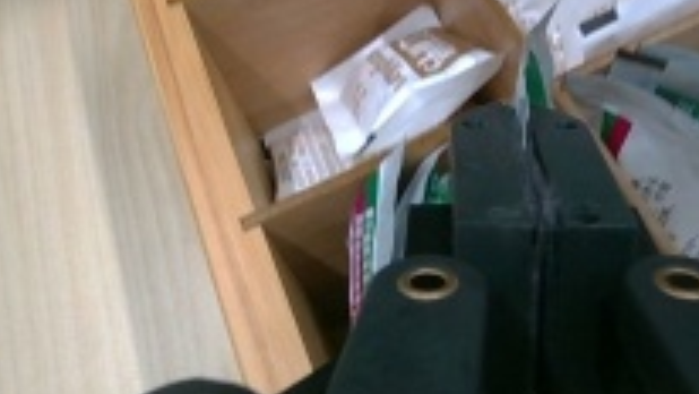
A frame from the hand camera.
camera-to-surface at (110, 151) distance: 26.6 centimeters
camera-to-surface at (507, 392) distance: 8.2 centimeters
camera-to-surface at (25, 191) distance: 26.4 centimeters
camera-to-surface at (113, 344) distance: 23.1 centimeters
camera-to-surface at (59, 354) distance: 23.3 centimeters
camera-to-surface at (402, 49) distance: 20.1 centimeters
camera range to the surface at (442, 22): 21.7 centimeters
